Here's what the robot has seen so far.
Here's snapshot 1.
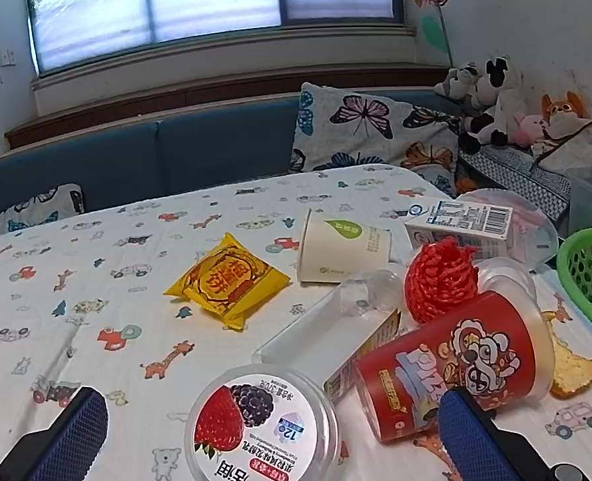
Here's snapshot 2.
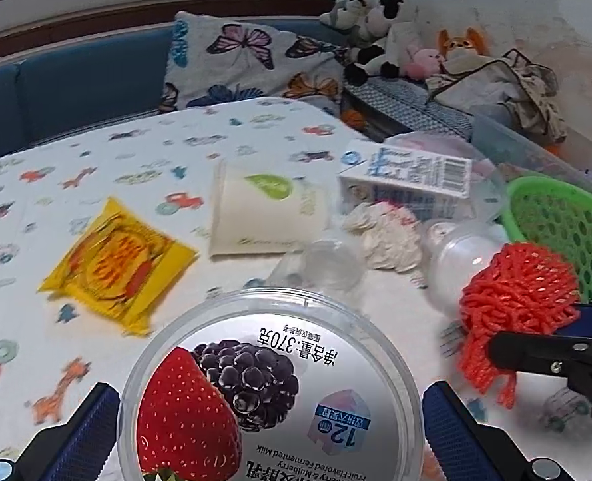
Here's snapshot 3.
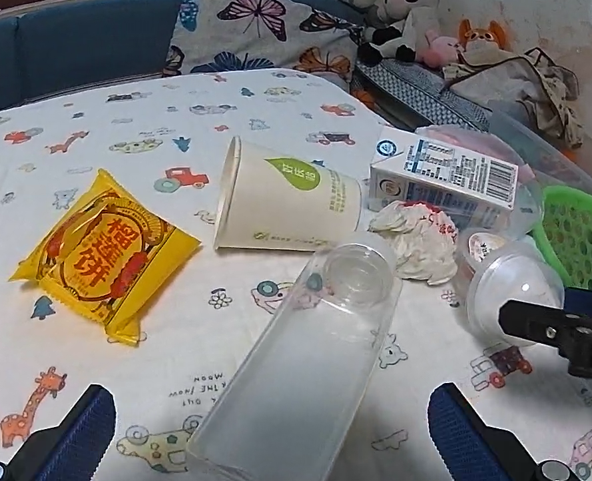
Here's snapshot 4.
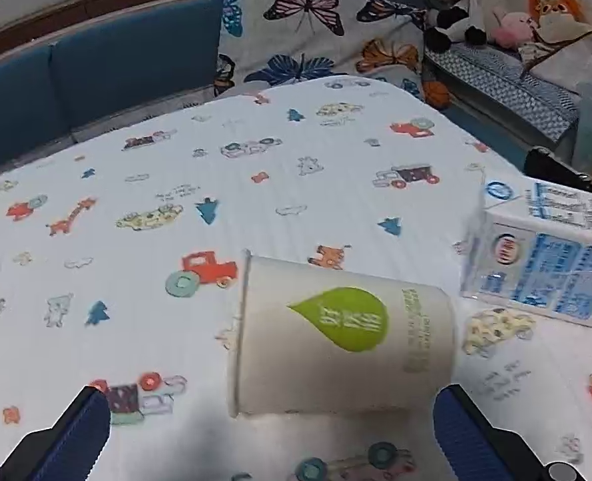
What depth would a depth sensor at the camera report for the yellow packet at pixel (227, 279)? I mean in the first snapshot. ~14.7 inches
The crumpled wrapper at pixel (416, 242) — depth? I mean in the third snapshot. ~10.0 inches
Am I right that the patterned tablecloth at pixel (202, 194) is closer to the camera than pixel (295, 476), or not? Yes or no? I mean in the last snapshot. no
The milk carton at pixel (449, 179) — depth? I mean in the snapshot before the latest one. ~10.6 inches
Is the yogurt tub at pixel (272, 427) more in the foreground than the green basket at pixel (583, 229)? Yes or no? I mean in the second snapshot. yes
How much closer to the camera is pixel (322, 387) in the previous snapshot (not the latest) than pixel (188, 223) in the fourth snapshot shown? 3.1 inches
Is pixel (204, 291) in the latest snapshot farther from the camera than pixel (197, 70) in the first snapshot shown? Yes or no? no
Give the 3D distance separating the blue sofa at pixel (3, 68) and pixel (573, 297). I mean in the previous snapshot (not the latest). ~52.2 inches
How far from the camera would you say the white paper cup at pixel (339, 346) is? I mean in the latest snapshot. ~5.3 inches
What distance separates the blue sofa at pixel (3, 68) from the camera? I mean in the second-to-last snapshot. ~34.7 inches
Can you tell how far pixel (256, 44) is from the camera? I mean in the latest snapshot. ~38.1 inches
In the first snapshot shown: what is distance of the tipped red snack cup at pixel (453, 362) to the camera ~8.5 inches
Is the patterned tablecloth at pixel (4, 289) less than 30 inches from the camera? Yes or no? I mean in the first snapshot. yes
